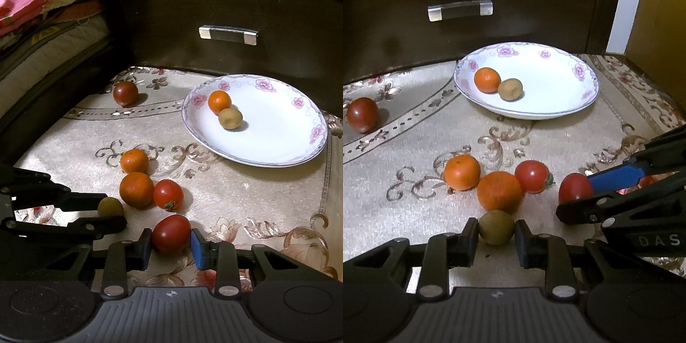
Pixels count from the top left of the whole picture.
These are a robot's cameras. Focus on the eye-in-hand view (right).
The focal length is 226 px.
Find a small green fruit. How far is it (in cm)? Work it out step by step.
Position in the image: (496, 227)
Edges: (496, 209), (496, 246)
Span in the image = 246 - 209 = 37 px
Physical span ~ 2.5 cm
Depth = focal length * physical span / span in the image = 226 * 2.5 / 37 = 15.3 cm
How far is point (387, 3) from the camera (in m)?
0.218
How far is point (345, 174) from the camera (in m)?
0.199
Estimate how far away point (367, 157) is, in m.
0.214
